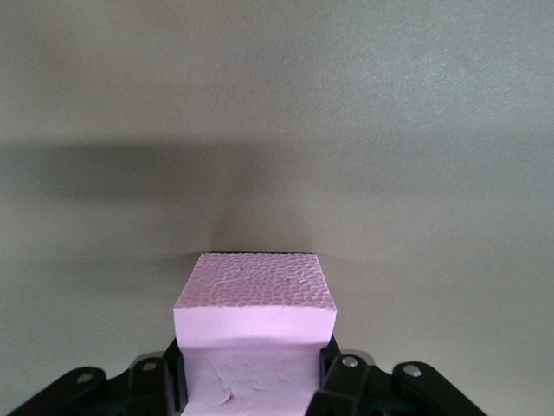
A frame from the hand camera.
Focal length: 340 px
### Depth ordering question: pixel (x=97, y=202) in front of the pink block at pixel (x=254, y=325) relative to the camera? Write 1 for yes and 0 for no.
0

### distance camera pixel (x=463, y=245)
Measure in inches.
Roughly 7.0in.

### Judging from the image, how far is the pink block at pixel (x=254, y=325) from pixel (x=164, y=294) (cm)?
Looks like 8.5cm.

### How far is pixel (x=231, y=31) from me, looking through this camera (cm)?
Approximately 15.3cm.

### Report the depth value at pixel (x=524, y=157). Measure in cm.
16.6cm or so.

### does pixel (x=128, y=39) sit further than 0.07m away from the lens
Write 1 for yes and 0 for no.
1

